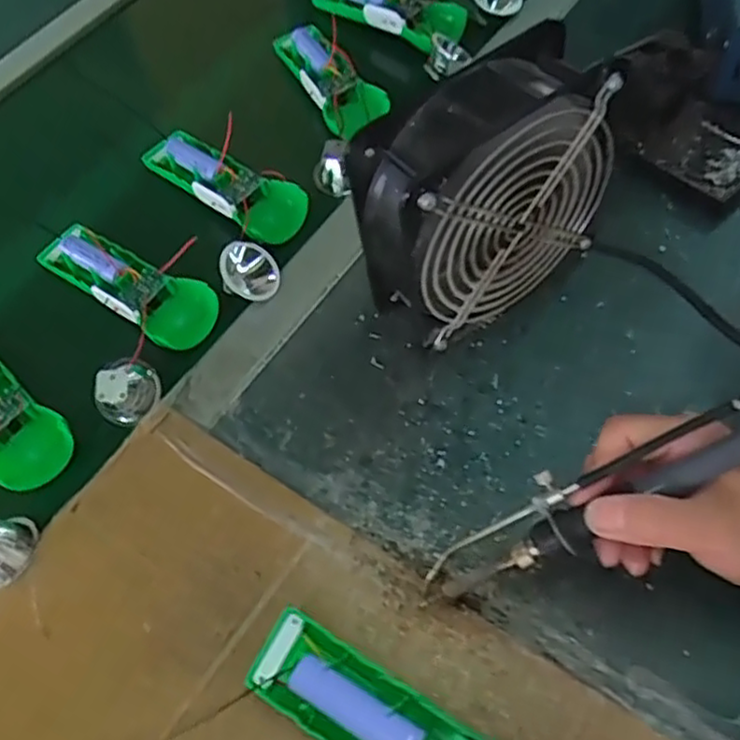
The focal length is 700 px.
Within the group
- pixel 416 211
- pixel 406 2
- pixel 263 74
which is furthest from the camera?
pixel 263 74

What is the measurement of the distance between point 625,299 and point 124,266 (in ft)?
1.062

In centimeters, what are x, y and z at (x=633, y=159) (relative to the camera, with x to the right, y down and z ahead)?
(17.4, -13.9, 46.4)

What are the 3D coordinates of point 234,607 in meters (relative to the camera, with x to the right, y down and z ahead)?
(-0.071, 0.124, 0.368)

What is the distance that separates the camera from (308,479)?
0.409 metres

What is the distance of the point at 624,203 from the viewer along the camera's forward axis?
466mm

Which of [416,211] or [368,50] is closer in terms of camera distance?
[416,211]

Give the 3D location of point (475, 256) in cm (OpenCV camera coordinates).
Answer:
(5.8, -6.2, 38.7)

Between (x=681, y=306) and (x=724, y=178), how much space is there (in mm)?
100

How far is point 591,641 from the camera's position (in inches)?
13.74

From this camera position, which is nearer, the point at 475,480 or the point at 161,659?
the point at 161,659

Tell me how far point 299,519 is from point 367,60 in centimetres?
39.7

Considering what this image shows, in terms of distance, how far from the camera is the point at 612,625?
35.1 centimetres

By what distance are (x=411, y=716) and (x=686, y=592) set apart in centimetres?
15.1

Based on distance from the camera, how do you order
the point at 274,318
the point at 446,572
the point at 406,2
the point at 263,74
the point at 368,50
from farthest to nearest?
the point at 263,74 > the point at 368,50 > the point at 406,2 > the point at 274,318 > the point at 446,572

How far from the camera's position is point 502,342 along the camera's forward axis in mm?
441

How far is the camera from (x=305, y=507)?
15.60 inches

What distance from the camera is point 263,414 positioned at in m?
0.433

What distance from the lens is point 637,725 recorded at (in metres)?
0.322

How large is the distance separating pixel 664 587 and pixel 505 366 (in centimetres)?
15.1

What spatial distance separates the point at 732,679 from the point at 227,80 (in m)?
0.777

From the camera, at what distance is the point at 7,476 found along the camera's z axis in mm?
428

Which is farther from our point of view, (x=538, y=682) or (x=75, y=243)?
(x=75, y=243)
